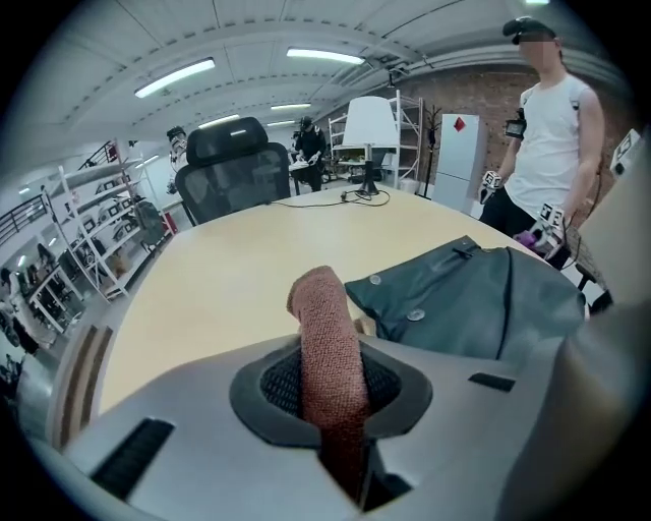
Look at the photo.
Check if point (442, 265) is closer to camera than point (265, 226). (Y/N)
Answer: Y.
Is point (375, 126) located more distant from the camera compared to point (301, 242)? (Y/N)
Answer: Y.
Depth of point (429, 182) from the viewer?
Answer: ~93.5 in.
How long would a straight line from point (429, 182) to point (375, 126) be?
Answer: ~109.3 in.
How far away does point (428, 180) sit from the point where this was shot?
Answer: ~91.4 in.
In this picture, how far from the camera is point (331, 128)?
Answer: ~154.8 in.
Roughly how far is point (428, 180) from point (331, 128) in the actual scene?
Answer: ~137.0 in.
